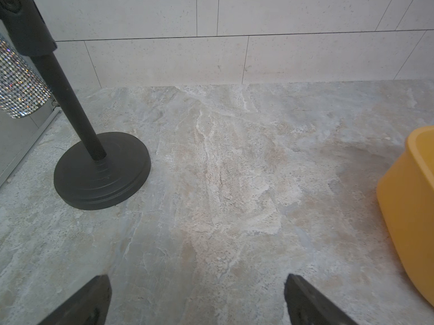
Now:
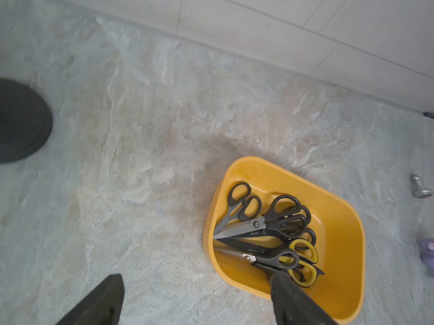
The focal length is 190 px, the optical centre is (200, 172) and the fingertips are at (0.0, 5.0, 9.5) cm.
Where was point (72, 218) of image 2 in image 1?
[187, 264]
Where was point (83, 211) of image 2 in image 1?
[200, 254]
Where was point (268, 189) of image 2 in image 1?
out of view
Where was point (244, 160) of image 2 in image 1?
[425, 130]
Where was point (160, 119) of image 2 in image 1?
[258, 140]
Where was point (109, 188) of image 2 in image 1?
[226, 219]
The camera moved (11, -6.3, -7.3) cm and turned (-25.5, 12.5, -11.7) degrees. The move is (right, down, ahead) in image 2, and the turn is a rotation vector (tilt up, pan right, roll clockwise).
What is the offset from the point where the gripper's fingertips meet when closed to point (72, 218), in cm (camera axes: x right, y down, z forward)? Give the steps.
Match in image 1: (187, 264)
Lens distortion: small
Without the rotation = (187, 264) rotated by (25.5, -12.5, 11.7) degrees = (138, 167)
Disparity in x = 138 - 72 = 66 px
Pixels from centre = 138 - 200 = -62 px
Depth = (focal length * move right - pixels from centre * move ahead) / disparity = (190 * 11 - (-62) * (-7.3)) / 66 = (2090 - 452.6) / 66 = 1637.4 / 66 = 24.8 cm
Right of the camera ≈ -16.7 cm
Down from the camera ≈ 5.6 cm
Offset = (right, down, depth) - fingertips = (-16.7, 5.6, 24.8) - (0.0, 5.0, 9.5) = (-16.7, 0.6, 15.3) cm
Between the fingers? no
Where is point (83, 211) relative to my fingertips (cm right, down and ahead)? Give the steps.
Match in image 1: (200, 254)
Lens distortion: small
Without the rotation = (200, 254) rotated by (25.5, -12.5, 11.7) degrees = (152, 160)
Disparity in x = 152 - 83 = 69 px
Pixels from centre = 152 - 200 = -48 px
Depth = (focal length * move right - pixels from centre * move ahead) / disparity = (190 * 11 - (-48) * (-7.3)) / 69 = (2090 - 350.4) / 69 = 1739.6 / 69 = 25.2 cm
Right of the camera ≈ -15.5 cm
Down from the camera ≈ 4.9 cm
Offset = (right, down, depth) - fingertips = (-15.5, 4.9, 25.2) - (0.0, 5.0, 9.5) = (-15.5, -0.1, 15.7) cm
Between the fingers? no
